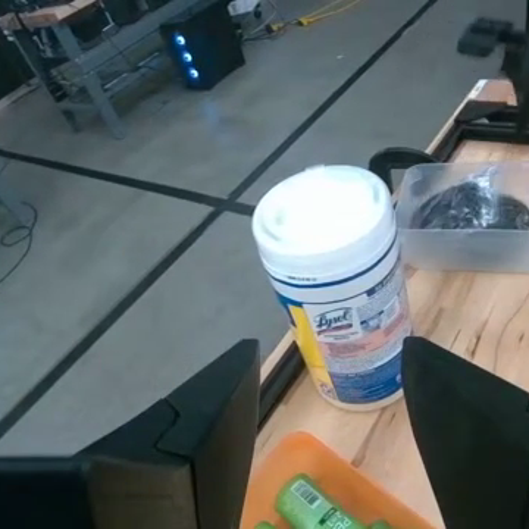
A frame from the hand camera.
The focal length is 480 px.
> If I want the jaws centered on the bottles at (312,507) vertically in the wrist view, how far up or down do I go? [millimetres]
245 mm down
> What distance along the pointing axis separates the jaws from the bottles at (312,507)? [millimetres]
187 mm
